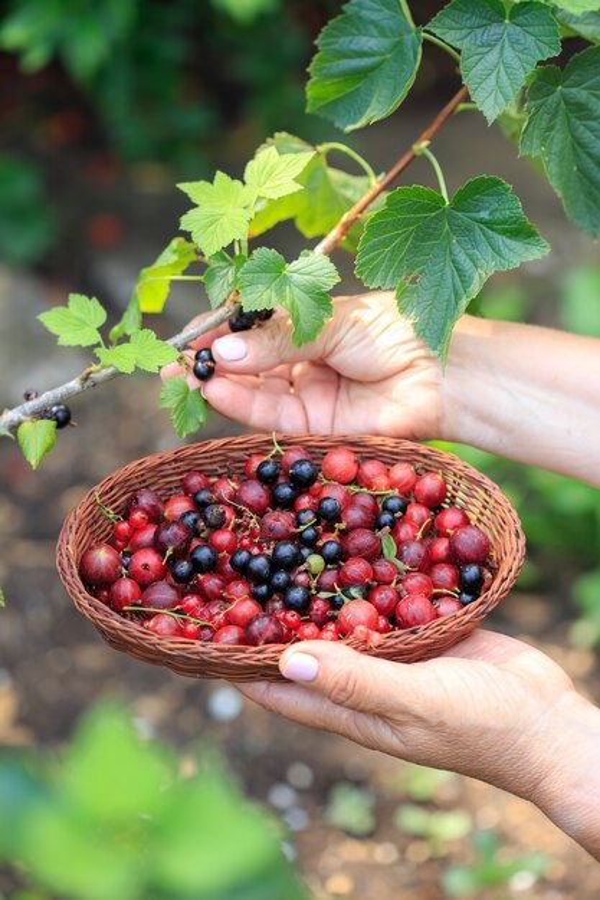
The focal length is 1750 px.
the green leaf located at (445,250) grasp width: 7.4 centimeters
